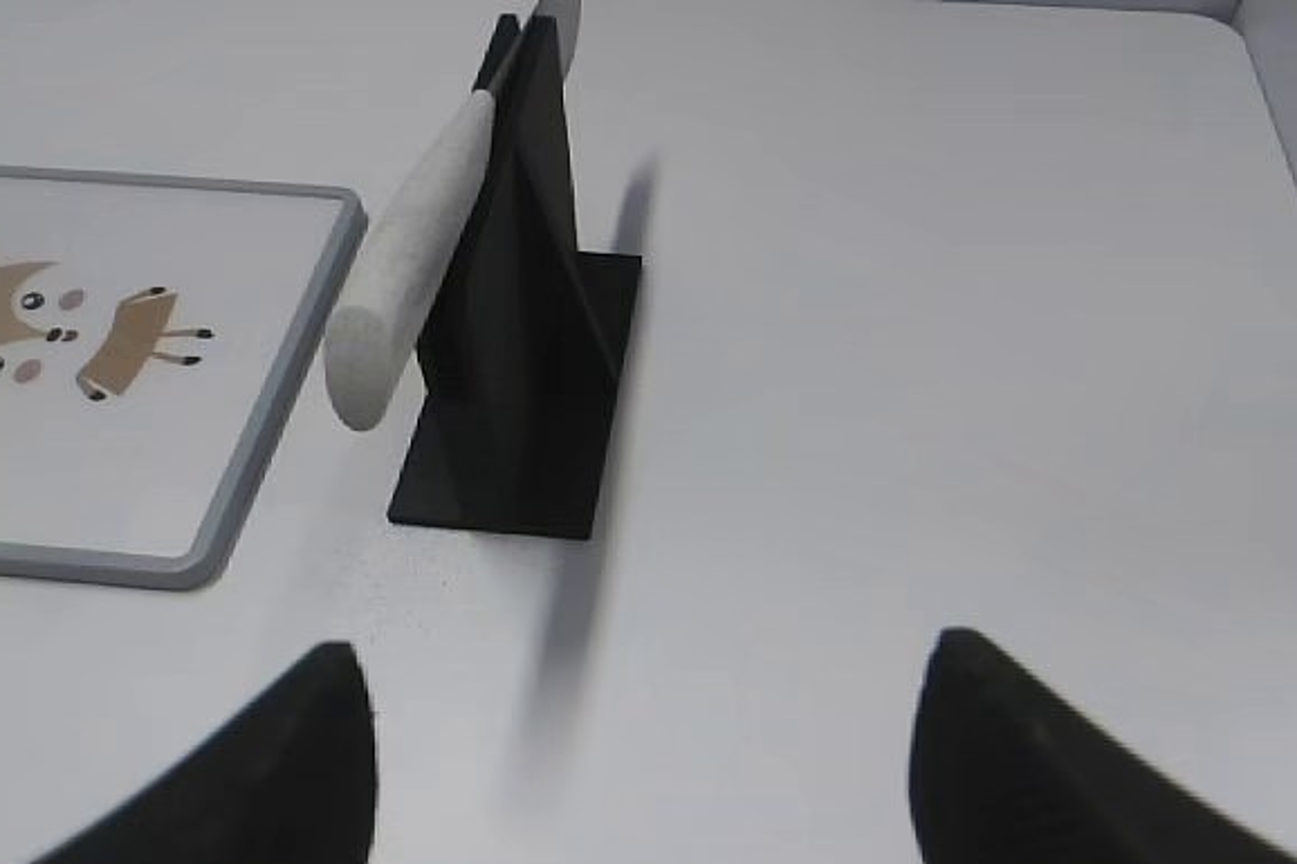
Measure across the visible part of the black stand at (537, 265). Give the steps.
Actual span: about 16.5 cm
Endpoints: (487, 530), (565, 118)
Span in pixels = sqrt((565 - 487)^2 + (530 - 118)^2) = 419 px
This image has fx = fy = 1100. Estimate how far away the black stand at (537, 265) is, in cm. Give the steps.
Depth = focal length * actual span / span in pixels = 1100 * 16.5 / 419 = 43.3 cm
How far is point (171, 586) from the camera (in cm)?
39.8
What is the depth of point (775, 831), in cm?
34.6
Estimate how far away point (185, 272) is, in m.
0.49
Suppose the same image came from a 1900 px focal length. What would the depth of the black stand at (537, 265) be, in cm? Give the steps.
Depth = focal length * actual span / span in pixels = 1900 * 16.5 / 419 = 74.8 cm
